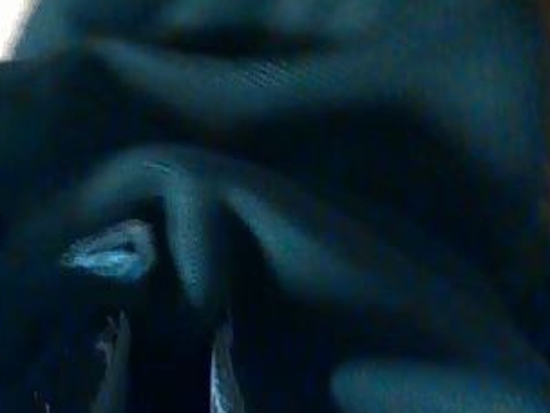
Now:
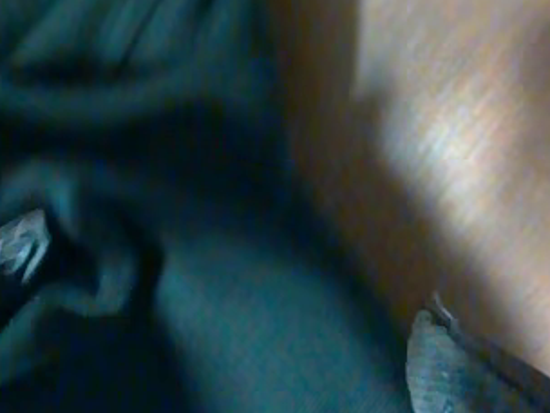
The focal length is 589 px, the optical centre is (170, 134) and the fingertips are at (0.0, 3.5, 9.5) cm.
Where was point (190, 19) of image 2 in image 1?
out of view
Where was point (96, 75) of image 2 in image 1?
[264, 47]
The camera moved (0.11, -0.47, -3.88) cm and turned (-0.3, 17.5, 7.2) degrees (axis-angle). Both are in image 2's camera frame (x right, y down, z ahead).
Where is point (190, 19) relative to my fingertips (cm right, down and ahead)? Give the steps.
In image 1: out of view, so can't triangulate
Depth ~ 14.7 cm
Right of the camera = (x - centre x) * depth / focal length = (190 - 170) * 14.7 / 589 = 0.5 cm
Down from the camera = (y - centre y) * depth / focal length = (19 - 134) * 14.7 / 589 = -2.9 cm
From the fingertips = (right, down, depth) - fingertips = (0.5, -2.9, 14.7) - (0.0, 3.5, 9.5) = (0.5, -6.4, 5.2) cm
Is that point where the fingertips would close? no
